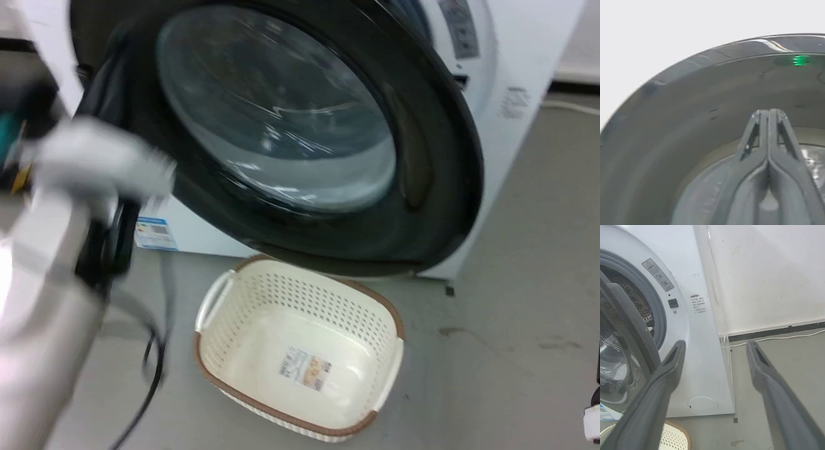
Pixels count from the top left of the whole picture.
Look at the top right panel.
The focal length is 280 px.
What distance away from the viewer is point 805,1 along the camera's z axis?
10.15 inches

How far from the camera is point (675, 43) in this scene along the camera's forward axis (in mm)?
292

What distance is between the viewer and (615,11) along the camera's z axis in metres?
0.295

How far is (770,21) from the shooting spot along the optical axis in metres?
0.267

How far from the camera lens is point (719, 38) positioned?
0.281 metres

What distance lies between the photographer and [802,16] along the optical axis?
261mm

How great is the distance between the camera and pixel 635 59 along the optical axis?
11.90 inches
